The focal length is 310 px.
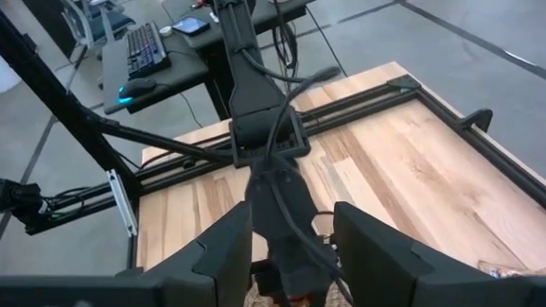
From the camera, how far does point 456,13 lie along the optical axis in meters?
2.615

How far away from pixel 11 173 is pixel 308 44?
8.982 feet

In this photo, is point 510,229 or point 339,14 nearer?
point 510,229

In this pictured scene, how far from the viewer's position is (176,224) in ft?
2.140

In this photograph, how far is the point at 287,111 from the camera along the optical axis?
1.134 feet

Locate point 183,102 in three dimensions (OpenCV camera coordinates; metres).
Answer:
(-0.745, -0.421, 2.520)

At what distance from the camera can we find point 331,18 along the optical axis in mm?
3059

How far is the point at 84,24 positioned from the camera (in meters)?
2.630

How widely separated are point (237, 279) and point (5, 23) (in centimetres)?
57.6

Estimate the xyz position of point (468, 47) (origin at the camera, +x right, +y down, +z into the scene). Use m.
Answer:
(1.413, -0.765, 2.252)

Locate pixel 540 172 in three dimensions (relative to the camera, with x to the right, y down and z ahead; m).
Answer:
(1.258, 0.090, 1.466)

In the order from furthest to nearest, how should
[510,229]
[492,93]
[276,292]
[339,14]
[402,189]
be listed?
1. [339,14]
2. [492,93]
3. [402,189]
4. [510,229]
5. [276,292]

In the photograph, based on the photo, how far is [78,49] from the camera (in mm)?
3731

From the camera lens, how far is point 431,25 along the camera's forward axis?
257.2cm

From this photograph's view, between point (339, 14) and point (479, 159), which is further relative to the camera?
point (339, 14)

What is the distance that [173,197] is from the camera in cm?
70.7

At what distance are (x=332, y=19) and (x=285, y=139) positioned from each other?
304.6 centimetres

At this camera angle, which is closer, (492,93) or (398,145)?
(398,145)

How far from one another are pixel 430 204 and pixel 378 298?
1.815 feet

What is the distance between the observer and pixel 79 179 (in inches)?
85.21

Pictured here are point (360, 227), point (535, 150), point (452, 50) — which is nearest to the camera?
point (360, 227)

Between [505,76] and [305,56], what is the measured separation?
142.3cm

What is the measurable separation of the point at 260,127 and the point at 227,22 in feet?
0.459
